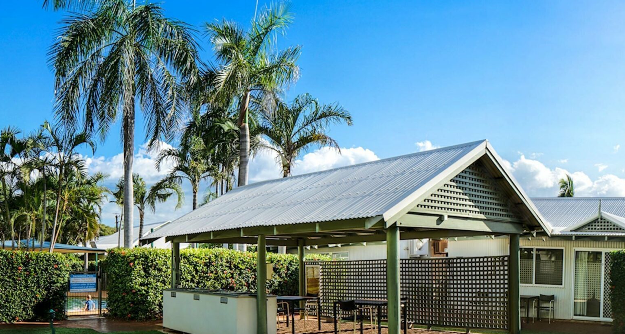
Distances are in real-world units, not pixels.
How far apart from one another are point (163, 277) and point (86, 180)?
22.4m

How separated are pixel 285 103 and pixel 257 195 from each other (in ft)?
28.9

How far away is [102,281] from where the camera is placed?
65.1 ft

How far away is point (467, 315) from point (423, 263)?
176 cm

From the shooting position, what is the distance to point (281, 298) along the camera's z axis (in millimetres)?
12958

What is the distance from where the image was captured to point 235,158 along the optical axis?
25.5 meters

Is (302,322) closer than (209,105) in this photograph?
Yes

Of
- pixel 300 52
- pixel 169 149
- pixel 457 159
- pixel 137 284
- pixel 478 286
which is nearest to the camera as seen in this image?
pixel 457 159

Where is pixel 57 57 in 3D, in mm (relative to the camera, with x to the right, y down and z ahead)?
(-8730, -3711, 20031)

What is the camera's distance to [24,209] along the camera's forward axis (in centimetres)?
3986

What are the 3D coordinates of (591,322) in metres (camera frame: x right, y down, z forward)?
(8.22, 4.60, 17.14)

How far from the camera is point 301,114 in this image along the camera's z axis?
77.9 ft

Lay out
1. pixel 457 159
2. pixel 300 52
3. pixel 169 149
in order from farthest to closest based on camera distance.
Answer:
pixel 169 149
pixel 300 52
pixel 457 159

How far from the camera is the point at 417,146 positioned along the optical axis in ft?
58.1

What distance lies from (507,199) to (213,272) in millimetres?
9117

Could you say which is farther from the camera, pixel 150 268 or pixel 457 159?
pixel 150 268

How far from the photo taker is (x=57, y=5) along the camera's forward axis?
65.0ft

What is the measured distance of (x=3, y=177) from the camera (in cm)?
3310

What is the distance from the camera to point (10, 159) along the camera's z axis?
105 ft

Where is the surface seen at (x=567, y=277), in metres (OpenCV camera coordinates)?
(7.73, 3.38, 17.74)

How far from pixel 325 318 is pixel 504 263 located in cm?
635

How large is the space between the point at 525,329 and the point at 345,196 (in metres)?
6.96

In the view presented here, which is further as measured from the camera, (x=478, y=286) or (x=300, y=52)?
(x=300, y=52)
